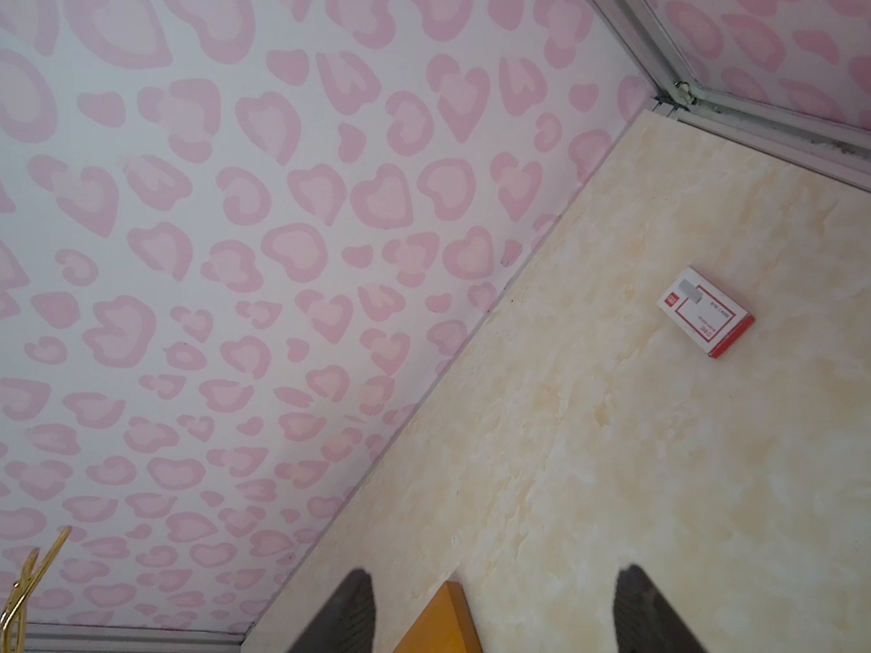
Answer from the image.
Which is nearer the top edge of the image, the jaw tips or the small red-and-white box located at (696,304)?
The small red-and-white box located at (696,304) is closer to the top edge than the jaw tips.
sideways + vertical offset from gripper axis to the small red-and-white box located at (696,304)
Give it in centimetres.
It's 16.5 centimetres to the right and 4.6 centimetres down in the gripper's frame.
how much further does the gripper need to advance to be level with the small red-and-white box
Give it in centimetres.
Roughly 26.9 centimetres ahead of the tips.
